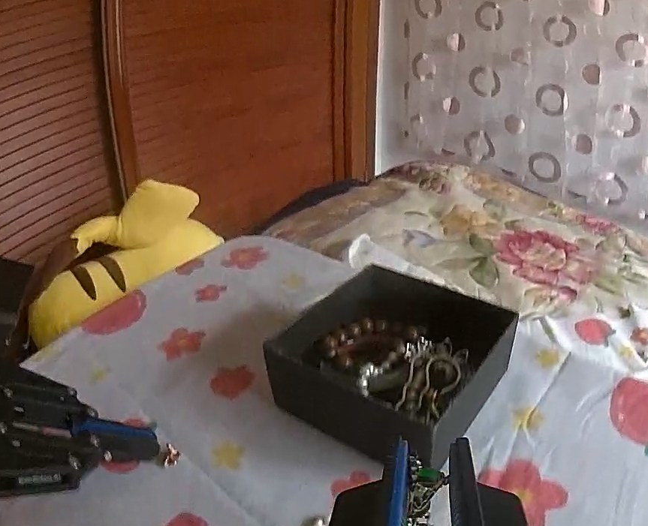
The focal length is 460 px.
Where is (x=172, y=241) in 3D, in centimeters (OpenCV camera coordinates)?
(-26.9, -4.5, 78.8)

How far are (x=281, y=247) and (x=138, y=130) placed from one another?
56.3cm

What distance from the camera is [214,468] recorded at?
276mm

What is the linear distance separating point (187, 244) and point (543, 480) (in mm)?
697

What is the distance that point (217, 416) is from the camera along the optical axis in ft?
1.040

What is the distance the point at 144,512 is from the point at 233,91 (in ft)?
3.265

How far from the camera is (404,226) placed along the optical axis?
3.691 feet

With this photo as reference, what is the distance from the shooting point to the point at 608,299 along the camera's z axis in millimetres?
845

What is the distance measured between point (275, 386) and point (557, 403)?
0.202 meters

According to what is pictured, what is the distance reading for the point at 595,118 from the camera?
65.07 inches

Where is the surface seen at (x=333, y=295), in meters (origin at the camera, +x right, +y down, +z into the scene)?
(0.007, 0.024, 0.340)

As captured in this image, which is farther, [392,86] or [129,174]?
[392,86]

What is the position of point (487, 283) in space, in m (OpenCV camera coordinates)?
(0.339, 0.038, 0.921)

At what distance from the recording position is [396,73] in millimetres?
2204

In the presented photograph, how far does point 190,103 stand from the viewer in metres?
0.978

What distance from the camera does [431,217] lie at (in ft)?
3.873

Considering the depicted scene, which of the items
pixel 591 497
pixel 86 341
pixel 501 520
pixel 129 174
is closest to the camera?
pixel 501 520

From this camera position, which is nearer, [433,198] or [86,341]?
[86,341]

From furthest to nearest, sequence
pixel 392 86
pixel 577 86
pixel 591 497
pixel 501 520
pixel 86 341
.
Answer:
pixel 392 86 → pixel 577 86 → pixel 86 341 → pixel 591 497 → pixel 501 520

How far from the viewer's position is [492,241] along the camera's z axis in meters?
1.074

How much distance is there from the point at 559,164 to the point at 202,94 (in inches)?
61.50

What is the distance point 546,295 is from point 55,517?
2.993ft

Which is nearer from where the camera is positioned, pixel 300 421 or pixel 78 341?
pixel 300 421
